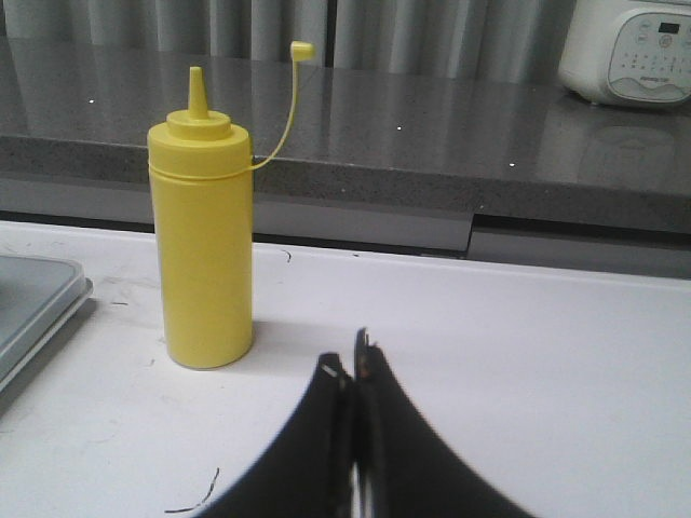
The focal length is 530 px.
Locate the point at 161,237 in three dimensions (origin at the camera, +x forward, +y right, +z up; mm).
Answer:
(344, -117, 5)

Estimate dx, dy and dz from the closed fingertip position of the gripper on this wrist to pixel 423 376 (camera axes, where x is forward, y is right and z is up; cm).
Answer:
(28.4, 5.8, -6.6)

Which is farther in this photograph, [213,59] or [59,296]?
[213,59]

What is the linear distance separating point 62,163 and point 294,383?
339 millimetres

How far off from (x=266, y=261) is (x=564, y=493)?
328mm

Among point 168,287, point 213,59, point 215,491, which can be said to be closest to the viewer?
point 215,491

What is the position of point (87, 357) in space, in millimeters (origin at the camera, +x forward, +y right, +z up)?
(386, -183, -80)

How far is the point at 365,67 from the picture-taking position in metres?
1.117

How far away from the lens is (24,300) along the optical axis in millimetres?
377

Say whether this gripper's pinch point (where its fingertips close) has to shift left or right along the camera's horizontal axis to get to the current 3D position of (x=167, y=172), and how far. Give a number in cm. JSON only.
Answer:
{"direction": "left", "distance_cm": 10.7}

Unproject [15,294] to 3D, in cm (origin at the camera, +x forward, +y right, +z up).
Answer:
(38.3, -23.3, -3.4)

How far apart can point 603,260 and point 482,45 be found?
68.7cm

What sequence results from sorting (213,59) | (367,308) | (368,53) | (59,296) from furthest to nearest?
(368,53), (213,59), (367,308), (59,296)

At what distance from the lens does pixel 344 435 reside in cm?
8.2

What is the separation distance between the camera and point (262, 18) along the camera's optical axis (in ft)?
3.512

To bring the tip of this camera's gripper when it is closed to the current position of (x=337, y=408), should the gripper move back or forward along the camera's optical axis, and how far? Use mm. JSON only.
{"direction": "back", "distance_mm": 29}

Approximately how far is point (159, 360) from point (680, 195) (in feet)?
1.615

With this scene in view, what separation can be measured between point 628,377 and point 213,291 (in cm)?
32.3

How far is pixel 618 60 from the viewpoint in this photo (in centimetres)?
78.5

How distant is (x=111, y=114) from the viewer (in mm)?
615

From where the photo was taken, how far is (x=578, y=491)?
31.6cm

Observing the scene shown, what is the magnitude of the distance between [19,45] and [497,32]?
92.0cm

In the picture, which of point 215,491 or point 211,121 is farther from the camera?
point 211,121

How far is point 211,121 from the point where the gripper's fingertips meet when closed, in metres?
0.249

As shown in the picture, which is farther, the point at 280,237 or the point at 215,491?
the point at 280,237

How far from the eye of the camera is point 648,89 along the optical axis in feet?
2.628

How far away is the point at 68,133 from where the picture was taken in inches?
21.24
